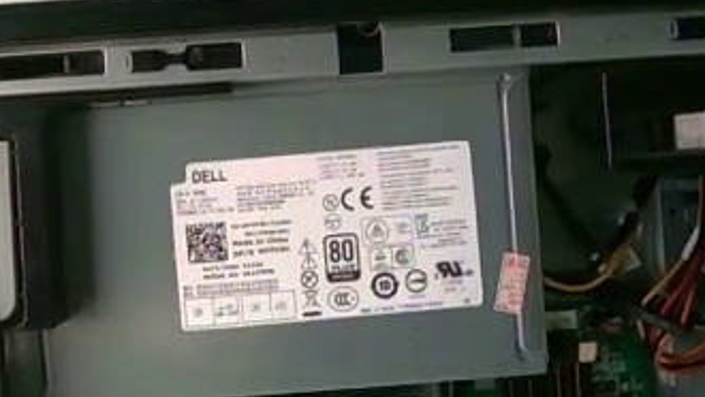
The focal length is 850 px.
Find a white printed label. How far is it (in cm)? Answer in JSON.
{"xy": [325, 235], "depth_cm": 21.5}
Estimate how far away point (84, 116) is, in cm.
21.3
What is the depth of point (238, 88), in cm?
21.2
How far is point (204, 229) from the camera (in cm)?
21.4
